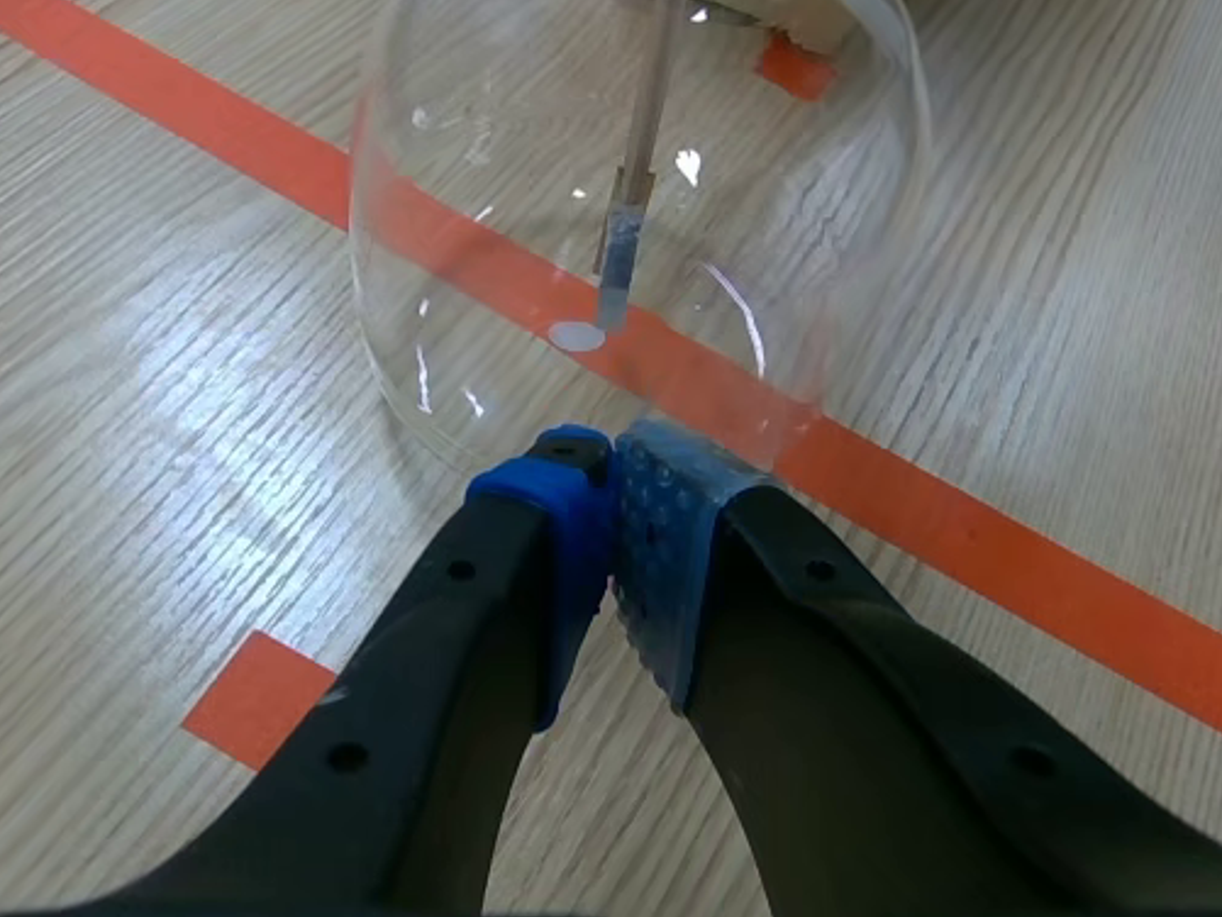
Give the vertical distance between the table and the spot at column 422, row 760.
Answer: ~0.096 m
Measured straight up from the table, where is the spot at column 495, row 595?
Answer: ~0.083 m
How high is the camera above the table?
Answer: ~0.166 m
